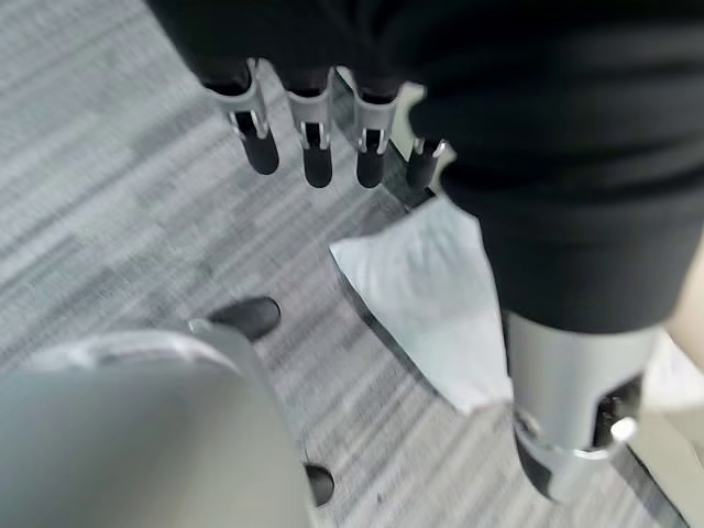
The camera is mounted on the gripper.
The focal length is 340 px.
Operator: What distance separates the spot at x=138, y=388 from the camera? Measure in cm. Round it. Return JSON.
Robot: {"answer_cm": 18}
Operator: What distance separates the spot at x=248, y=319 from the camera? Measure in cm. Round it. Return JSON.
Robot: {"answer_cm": 50}
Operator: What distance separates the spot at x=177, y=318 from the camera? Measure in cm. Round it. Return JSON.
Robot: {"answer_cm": 50}
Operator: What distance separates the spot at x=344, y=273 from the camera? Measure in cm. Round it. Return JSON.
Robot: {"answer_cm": 54}
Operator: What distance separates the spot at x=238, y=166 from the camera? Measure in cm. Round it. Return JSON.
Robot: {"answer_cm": 56}
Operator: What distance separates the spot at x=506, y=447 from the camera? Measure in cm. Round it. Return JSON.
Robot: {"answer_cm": 63}
